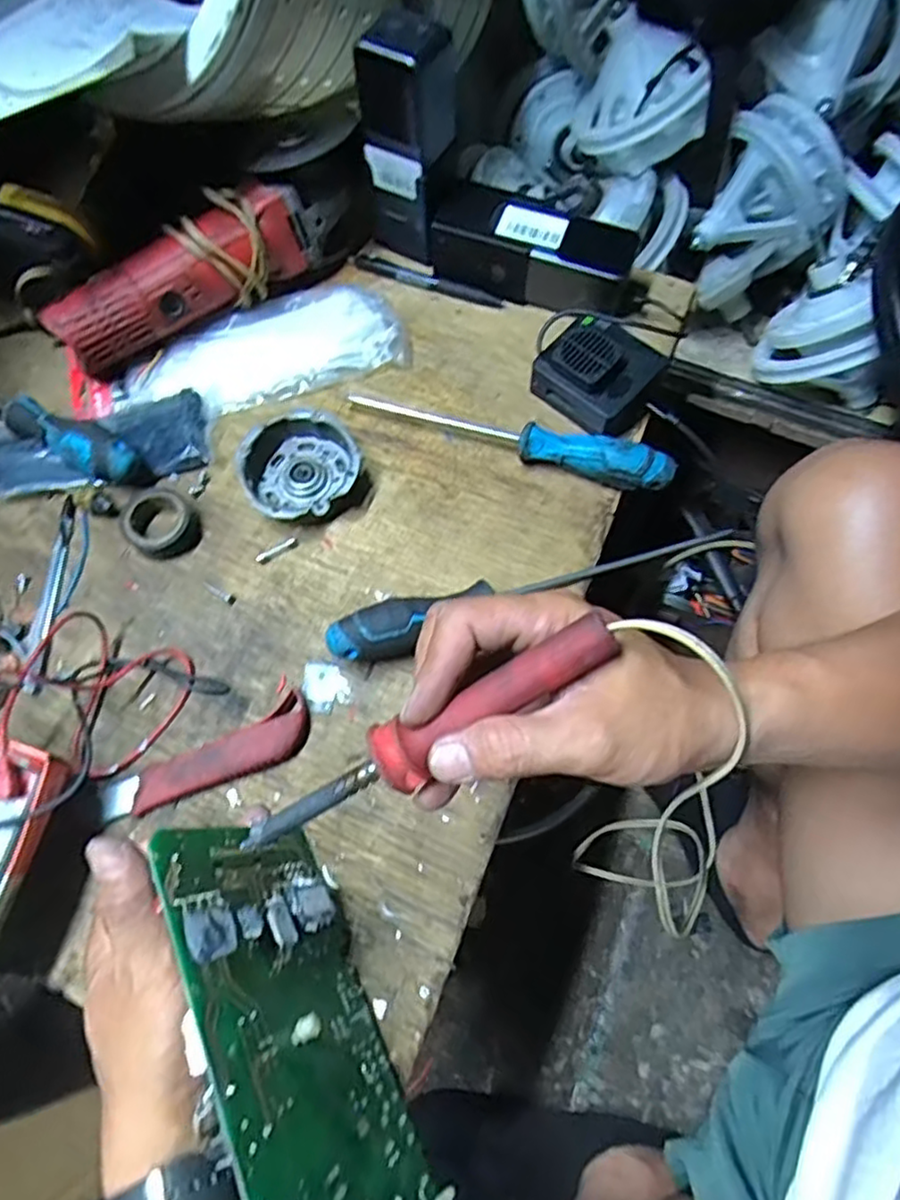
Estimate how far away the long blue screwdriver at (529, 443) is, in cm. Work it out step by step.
Edge pixels: (353, 406), (676, 464)
Real span across the line of sight ≈ 24.5 cm
Span in pixels = √((676 − 353)² + (464 − 406)²) = 328 px
Focal length ≈ 680 px
Distance = focal length × real span / span in pixels = 680 × 24.5 / 328 = 50.8 cm
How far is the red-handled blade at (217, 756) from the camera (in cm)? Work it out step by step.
Edge pixels: (102, 822), (310, 714)
Real span across the line of sight ≈ 14.9 cm
Span in pixels = √((310 − 102)² + (822 − 714)²) = 234 px
Distance = focal length × real span / span in pixels = 680 × 14.9 / 234 = 43.3 cm
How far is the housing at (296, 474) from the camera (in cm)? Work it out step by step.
Edge pixels: (238, 471), (367, 472)
Real span across the line of sight ≈ 9.5 cm
Span in pixels = √((367 − 238)² + (472 − 471)²) = 129 px
Distance = focal length × real span / span in pixels = 680 × 9.5 / 129 = 50.1 cm
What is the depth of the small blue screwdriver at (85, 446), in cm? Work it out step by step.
Edge pixels: (11, 399), (147, 482)
Real span across the line of sight ≈ 11.7 cm
Span in pixels = √((147 − 11)² + (482 − 399)²) = 159 px
Distance = focal length × real span / span in pixels = 680 × 11.7 / 159 = 50.0 cm
